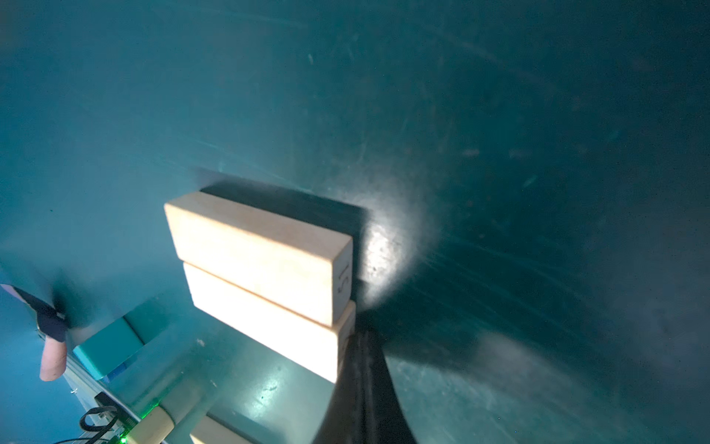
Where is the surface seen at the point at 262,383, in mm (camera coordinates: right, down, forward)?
(-55, 98, 146)

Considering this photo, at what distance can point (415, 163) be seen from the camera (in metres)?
0.065

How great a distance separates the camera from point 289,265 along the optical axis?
77 millimetres

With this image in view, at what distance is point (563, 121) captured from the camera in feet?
0.163

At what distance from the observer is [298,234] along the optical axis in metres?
0.080

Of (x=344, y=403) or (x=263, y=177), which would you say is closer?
(x=344, y=403)

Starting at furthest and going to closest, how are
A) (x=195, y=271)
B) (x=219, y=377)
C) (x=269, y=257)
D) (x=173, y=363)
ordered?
1. (x=173, y=363)
2. (x=219, y=377)
3. (x=195, y=271)
4. (x=269, y=257)

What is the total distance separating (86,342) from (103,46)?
21.1 cm

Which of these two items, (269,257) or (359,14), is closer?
(359,14)

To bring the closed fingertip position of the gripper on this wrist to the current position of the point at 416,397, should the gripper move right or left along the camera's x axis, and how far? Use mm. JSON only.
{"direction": "right", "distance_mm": 24}

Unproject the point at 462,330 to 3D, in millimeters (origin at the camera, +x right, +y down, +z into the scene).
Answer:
(32, 36, 76)

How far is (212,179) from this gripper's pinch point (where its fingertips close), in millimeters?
84

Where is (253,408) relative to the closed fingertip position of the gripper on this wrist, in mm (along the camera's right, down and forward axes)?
(-67, 75, 70)

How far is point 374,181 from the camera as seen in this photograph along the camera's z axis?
0.234 feet

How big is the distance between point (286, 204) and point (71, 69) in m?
0.128

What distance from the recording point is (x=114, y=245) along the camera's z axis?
6.64 inches

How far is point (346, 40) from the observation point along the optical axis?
61 mm

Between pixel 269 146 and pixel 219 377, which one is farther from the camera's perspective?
pixel 219 377

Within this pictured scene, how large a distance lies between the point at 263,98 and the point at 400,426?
0.090 metres

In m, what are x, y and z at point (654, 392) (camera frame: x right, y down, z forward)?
(0.071, 0.042, 0.060)

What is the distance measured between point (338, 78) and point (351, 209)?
3.5 cm

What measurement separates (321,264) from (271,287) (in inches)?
0.99

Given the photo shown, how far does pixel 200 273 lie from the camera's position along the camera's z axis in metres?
0.100

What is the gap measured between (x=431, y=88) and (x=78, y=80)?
0.538 ft

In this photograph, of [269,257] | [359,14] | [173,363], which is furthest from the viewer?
[173,363]

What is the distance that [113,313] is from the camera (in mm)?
223

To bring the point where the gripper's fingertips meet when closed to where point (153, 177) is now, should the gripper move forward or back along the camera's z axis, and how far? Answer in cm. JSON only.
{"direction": "forward", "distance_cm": 2.5}
